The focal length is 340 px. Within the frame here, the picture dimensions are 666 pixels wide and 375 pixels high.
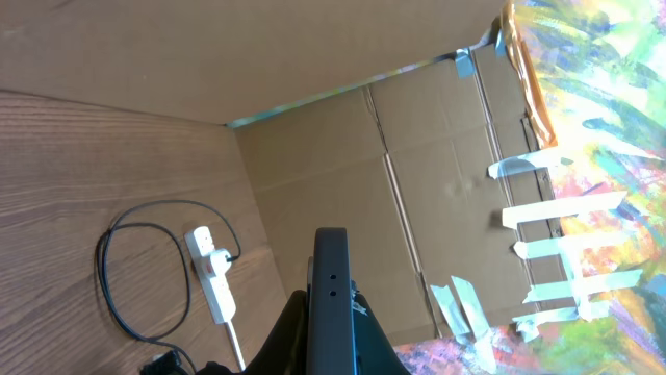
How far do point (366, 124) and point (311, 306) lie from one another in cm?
96.0

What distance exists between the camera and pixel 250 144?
1071 millimetres

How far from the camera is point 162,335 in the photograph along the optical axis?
562mm

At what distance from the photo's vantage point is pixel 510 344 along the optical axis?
1.043 m

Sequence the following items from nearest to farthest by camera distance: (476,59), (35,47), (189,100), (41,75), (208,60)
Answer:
1. (35,47)
2. (41,75)
3. (208,60)
4. (189,100)
5. (476,59)

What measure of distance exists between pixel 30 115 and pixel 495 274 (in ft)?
3.655

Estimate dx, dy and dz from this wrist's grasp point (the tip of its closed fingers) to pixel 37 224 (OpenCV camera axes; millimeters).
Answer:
(-373, 12, 327)

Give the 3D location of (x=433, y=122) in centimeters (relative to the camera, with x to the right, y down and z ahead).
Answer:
(28.8, -19.0, 97.9)

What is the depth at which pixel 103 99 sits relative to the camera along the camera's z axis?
1.819ft

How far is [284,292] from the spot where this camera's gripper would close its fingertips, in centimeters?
105.3

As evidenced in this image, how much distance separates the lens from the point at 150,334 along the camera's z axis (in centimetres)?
54.0

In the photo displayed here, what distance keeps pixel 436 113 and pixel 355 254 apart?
19.21 inches

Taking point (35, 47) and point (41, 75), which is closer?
point (35, 47)

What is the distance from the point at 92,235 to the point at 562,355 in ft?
4.155

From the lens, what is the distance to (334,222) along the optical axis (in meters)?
1.052

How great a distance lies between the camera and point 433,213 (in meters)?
1.007

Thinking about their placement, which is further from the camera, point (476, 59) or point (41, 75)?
point (476, 59)

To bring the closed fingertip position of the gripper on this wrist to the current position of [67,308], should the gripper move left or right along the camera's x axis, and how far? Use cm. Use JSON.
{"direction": "left", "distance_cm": 34.0}

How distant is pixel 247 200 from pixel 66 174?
0.559 metres

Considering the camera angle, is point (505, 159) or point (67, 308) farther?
point (505, 159)

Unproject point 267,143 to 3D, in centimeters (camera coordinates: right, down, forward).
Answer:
(-20.8, -14.1, 106.2)

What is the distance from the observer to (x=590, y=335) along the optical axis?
100.9 cm

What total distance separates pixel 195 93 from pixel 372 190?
0.565 meters

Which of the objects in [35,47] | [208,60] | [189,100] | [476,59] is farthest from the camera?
[476,59]

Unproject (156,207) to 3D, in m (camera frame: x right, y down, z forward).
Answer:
(-0.338, 0.037, 0.640)

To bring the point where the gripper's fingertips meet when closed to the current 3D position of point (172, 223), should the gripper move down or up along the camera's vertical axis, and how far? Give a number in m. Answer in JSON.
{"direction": "down", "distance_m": 0.036}

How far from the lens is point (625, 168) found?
0.951m
